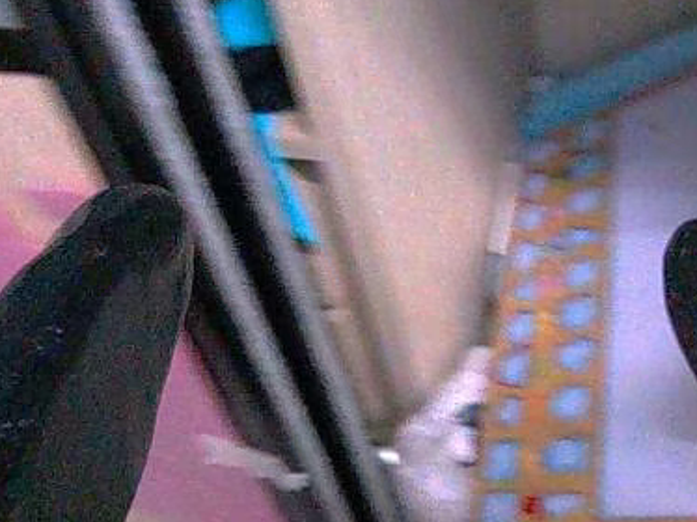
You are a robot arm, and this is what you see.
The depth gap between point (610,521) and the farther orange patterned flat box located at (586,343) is 79 mm.
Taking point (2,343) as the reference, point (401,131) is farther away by 447 mm.
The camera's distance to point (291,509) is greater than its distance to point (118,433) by 437 mm.
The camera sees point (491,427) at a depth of 578 mm.
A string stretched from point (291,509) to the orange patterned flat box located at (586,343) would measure 240 mm.
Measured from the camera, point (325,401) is 470 mm away.
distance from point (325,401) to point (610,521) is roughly 195 mm
